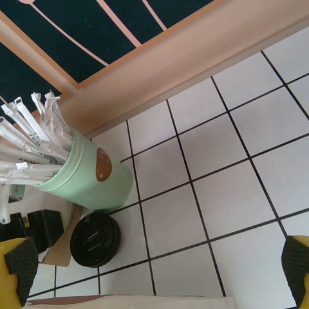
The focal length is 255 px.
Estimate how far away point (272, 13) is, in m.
0.455
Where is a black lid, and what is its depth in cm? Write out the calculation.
Location: (95, 240)
Edges: (95, 211), (95, 267)
Size in pixels = 267 - 211 = 56 px
Real size: about 9.0 cm
Distance from the camera = focal length * real size / size in pixels = 255 * 9.0 / 56 = 41.0 cm
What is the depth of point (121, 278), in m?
0.406
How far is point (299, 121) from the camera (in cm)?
38.0
